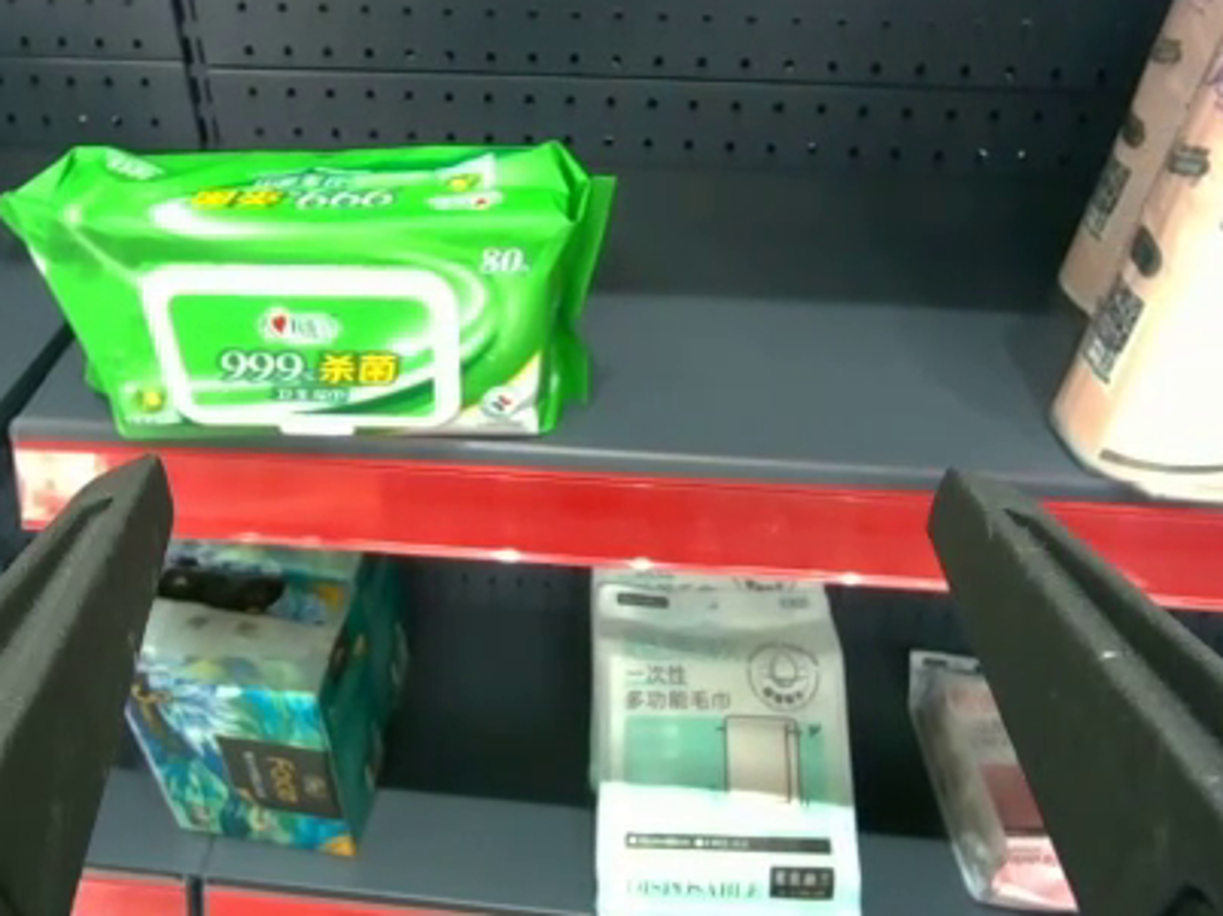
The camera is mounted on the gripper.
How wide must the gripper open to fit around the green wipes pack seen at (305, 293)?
105 mm.

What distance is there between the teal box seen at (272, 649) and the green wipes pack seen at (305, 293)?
282 mm.

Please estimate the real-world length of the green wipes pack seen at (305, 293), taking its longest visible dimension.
193 mm.

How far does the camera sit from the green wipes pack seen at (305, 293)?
348 mm.

